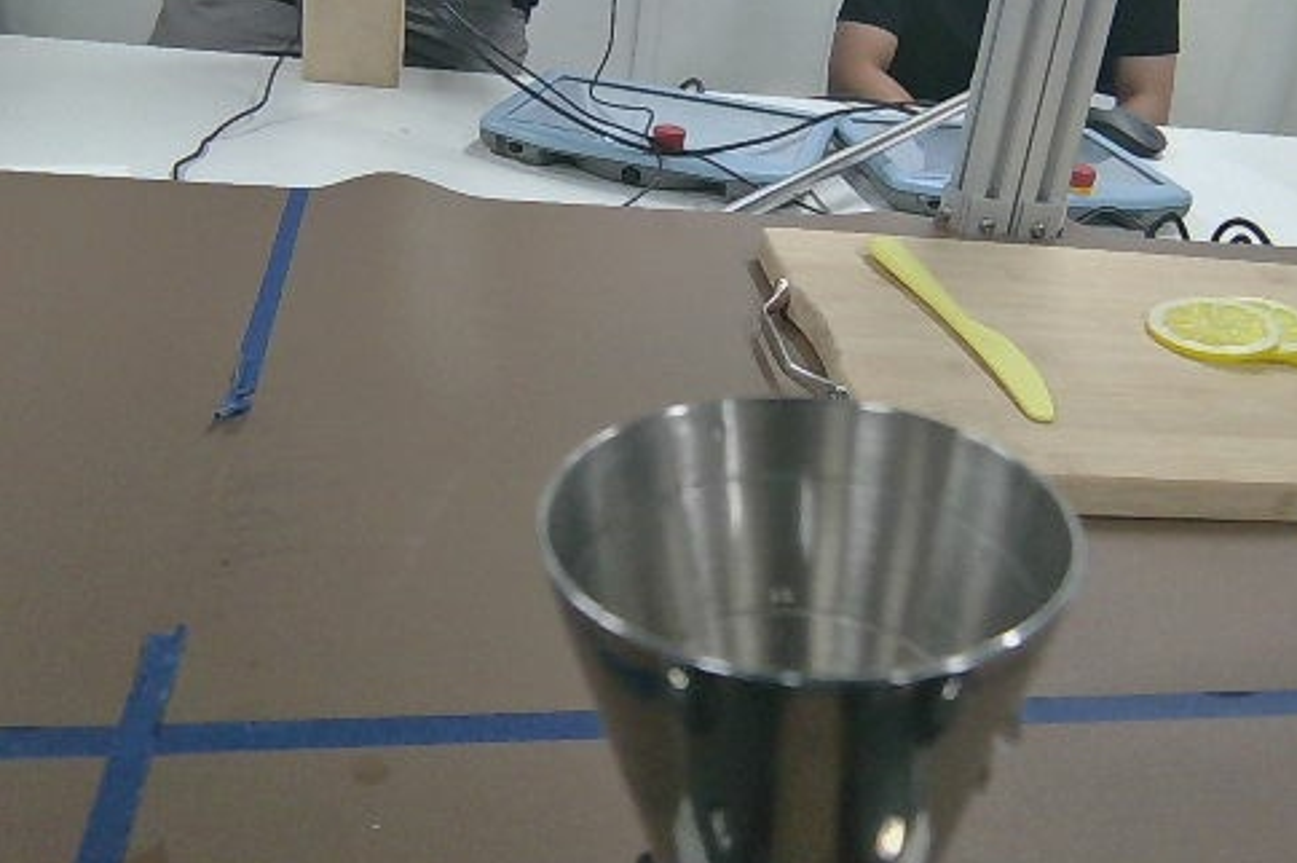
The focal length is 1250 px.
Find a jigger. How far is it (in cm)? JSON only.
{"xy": [810, 590], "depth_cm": 18.1}
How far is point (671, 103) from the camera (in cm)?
120.5
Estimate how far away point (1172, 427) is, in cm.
49.6
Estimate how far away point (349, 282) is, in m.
0.567
